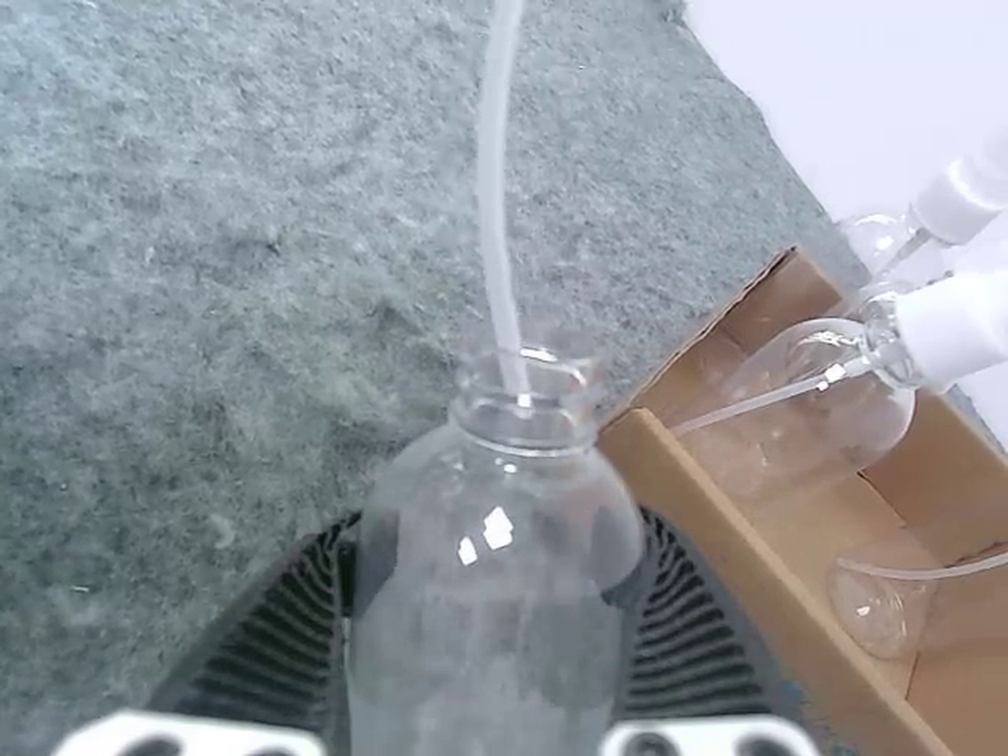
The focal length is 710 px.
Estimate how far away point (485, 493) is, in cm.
10.6
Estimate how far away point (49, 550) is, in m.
0.152
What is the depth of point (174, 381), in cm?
18.2
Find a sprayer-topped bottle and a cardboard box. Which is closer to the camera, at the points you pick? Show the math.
Sprayer-topped bottle: pixel (816, 405), depth ≈ 18.5 cm
Cardboard box: pixel (939, 701), depth ≈ 23.6 cm
Compare the depths: 18.5 < 23.6
Closer to the camera: sprayer-topped bottle
